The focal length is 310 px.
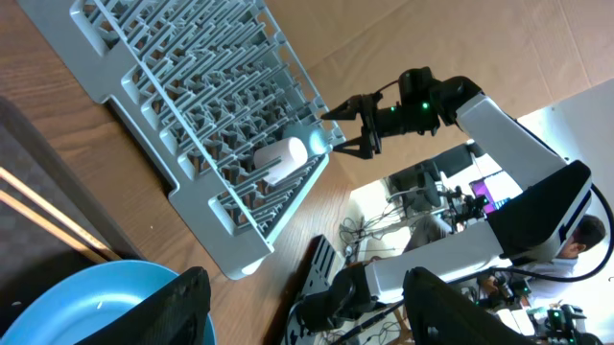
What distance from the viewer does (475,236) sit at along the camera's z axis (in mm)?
421

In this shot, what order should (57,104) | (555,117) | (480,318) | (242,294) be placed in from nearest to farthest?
(480,318)
(57,104)
(242,294)
(555,117)

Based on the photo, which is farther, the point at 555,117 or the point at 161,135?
the point at 555,117

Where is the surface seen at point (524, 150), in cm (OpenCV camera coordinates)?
(30.1, -3.1, 43.2)

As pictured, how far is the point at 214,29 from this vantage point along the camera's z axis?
61.6cm

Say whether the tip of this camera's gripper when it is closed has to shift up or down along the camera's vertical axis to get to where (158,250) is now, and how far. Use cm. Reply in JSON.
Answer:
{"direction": "down", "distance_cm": 6.8}

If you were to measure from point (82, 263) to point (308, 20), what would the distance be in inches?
29.71

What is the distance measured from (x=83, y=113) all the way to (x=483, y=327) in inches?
18.89

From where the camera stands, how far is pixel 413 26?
2.574 ft

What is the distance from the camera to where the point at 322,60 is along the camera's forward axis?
2.868 feet

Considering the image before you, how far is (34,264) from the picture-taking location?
29.5cm

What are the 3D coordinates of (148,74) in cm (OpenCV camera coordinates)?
(-19.5, -12.0, 37.5)

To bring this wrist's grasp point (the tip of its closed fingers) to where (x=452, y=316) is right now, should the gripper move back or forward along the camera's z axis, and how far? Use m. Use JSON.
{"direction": "back", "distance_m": 0.027}

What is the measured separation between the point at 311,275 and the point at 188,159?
1.121 feet

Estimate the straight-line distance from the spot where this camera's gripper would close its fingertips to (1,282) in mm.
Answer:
331

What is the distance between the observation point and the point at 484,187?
9.525 ft

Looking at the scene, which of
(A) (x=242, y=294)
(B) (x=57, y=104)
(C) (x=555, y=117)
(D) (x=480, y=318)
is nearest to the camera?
(D) (x=480, y=318)

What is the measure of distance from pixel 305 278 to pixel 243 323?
17.2 cm

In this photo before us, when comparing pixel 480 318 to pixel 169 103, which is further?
pixel 169 103

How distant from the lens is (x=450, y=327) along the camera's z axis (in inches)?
2.77

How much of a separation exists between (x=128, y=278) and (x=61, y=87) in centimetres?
25.5

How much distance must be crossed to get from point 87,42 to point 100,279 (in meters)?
0.283

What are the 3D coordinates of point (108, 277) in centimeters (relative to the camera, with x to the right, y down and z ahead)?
(-20.5, 10.7, 31.6)

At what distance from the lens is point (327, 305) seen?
1.678 ft

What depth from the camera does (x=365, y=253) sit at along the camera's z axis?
8.543 feet

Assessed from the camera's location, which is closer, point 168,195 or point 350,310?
point 168,195

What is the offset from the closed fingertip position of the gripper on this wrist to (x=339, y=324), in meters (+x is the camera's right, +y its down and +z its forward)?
(0.050, 0.218, 0.421)
